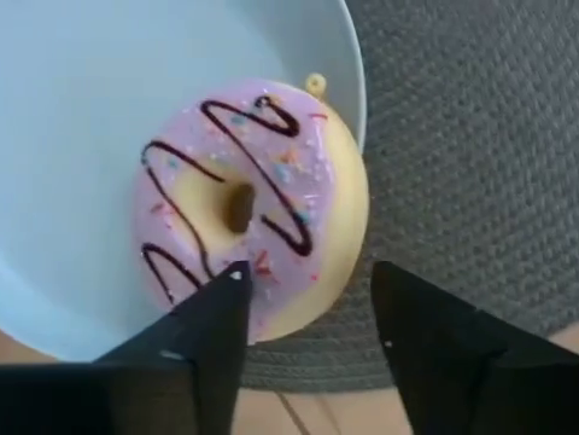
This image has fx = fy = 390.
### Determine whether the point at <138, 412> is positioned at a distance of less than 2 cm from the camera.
No

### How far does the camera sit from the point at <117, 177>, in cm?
16.1

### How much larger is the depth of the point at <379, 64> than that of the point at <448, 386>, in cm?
8.0

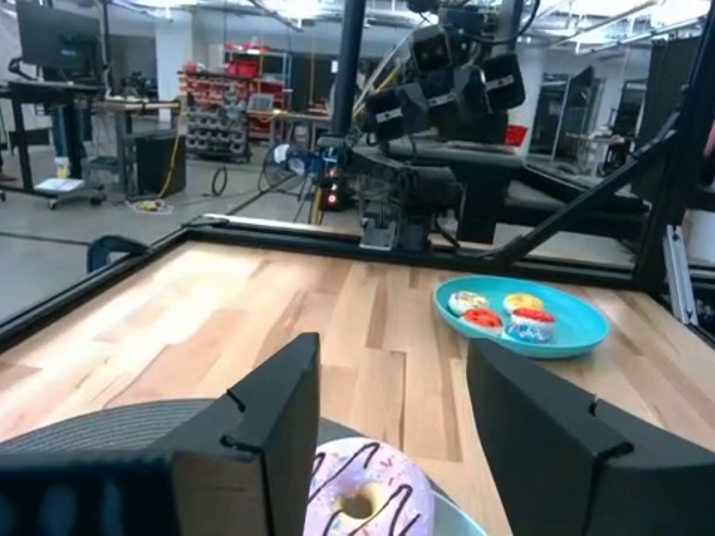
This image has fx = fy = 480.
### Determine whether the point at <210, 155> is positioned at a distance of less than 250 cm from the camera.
No

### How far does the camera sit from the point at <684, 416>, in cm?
40.0

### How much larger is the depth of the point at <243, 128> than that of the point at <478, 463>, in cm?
399.2

